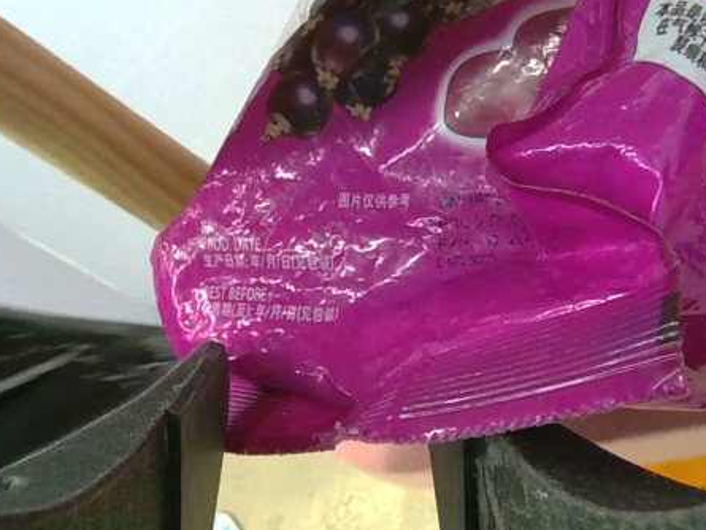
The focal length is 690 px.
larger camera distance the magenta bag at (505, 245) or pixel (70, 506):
the magenta bag at (505, 245)
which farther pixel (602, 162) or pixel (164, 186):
pixel (164, 186)
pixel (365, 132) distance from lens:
12.6 centimetres
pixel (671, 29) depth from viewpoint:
10.4 centimetres
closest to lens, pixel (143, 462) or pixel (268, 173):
pixel (143, 462)
